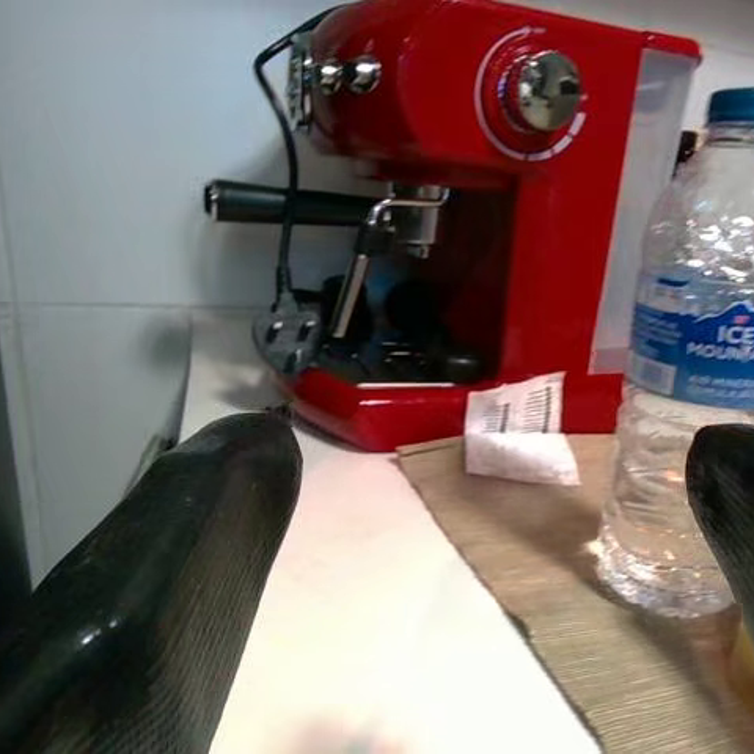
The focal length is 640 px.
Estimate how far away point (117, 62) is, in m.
0.49
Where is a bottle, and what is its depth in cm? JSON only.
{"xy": [726, 266], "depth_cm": 22.6}
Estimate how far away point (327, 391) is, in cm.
41.4
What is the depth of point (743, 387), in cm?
23.5
